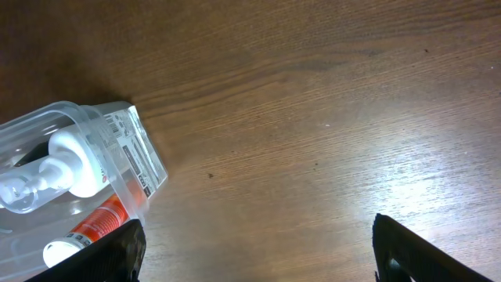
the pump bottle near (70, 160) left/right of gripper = left
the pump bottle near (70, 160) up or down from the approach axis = down
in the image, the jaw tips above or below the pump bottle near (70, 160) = below
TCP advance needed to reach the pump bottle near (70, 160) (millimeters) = 101
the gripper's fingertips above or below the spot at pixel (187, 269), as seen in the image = above
